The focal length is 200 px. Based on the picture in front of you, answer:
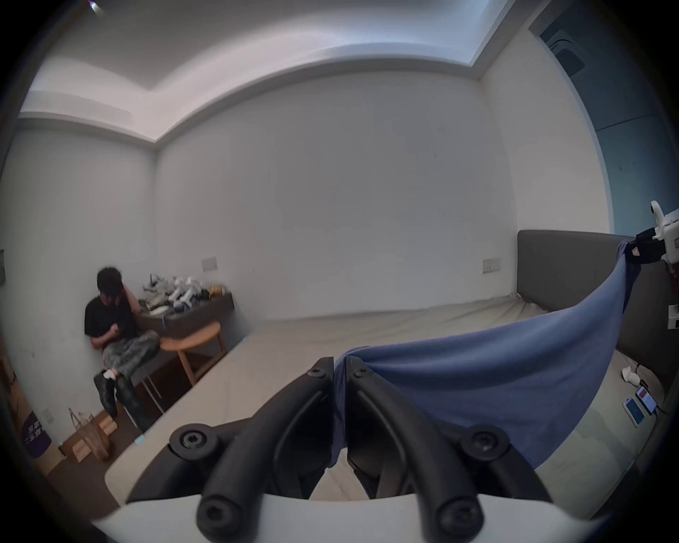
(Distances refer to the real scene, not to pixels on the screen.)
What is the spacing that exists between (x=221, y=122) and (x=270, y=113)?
0.482m

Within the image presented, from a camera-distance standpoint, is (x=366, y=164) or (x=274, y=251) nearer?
(x=366, y=164)

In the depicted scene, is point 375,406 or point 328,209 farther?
point 328,209

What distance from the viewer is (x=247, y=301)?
1.454 m

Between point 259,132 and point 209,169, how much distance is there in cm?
52.9

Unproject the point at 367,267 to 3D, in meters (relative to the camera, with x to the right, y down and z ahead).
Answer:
(0.182, -0.034, 1.308)

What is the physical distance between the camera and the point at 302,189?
126.1cm

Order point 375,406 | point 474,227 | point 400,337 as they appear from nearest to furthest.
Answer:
point 375,406 → point 400,337 → point 474,227

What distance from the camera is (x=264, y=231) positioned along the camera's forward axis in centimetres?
134.0

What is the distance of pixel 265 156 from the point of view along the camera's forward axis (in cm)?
124.1

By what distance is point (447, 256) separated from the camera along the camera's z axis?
4.056ft

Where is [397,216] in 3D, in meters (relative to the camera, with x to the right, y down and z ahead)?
(0.373, -0.361, 1.230)

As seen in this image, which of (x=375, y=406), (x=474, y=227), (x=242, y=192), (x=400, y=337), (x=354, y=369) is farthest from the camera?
(x=242, y=192)

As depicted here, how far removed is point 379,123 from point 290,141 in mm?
640

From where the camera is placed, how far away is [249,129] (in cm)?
121.1

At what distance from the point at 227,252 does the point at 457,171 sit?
5.892 ft

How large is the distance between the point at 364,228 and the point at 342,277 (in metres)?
0.353

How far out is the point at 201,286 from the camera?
1.212 meters

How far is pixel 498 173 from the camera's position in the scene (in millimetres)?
1071

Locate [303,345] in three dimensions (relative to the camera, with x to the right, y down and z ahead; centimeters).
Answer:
(-19.6, 39.9, 104.0)

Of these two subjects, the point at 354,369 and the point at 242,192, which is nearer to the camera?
the point at 354,369

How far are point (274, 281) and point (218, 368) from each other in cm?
72.4

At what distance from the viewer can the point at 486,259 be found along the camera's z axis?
3.942 ft
